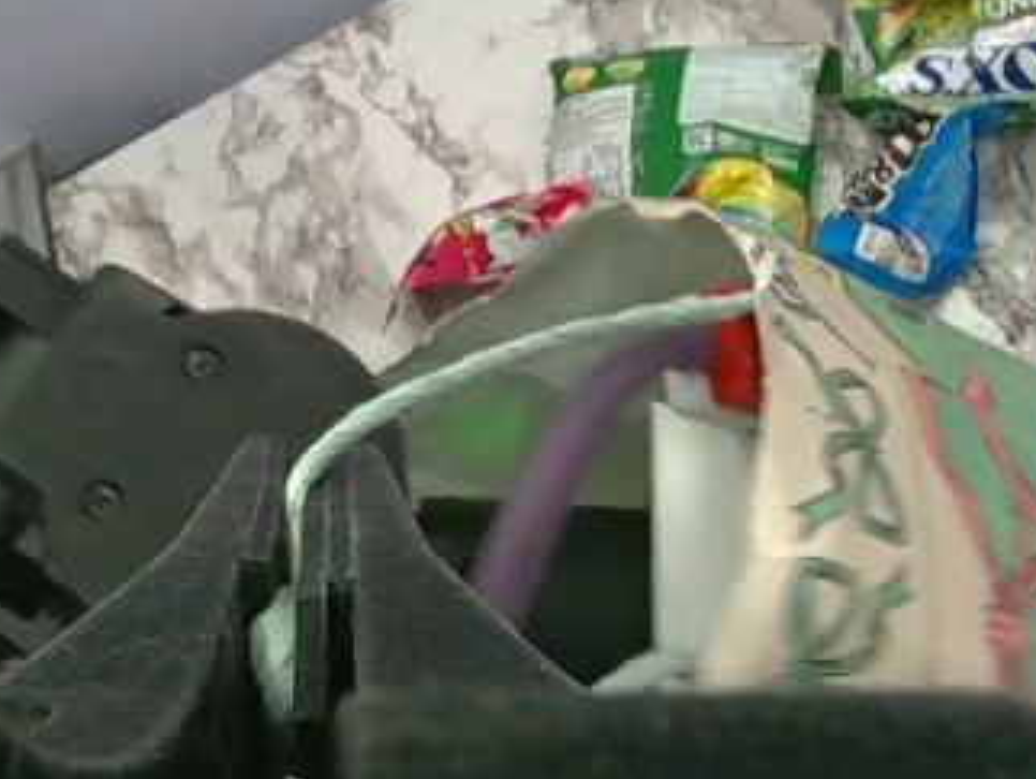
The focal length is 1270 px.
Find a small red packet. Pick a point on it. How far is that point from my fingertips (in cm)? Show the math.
Where the fingertips would meet: pixel (308, 461), depth: about 14.9 cm
Small red packet: pixel (477, 249), depth: about 53.3 cm
Forward = object depth - fingertip depth = 53.3 - 14.9 = 38.4 cm
Right of the fingertips: about 5.4 cm
Down from the fingertips: about -4.2 cm
Total distance = sqrt(forward^2 + right^2 + down^2) = sqrt(38.4^2 + 5.4^2 + (-4.2)^2) = 39.0 cm
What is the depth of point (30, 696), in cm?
7.6
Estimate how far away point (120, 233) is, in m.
0.724
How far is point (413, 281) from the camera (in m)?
0.537
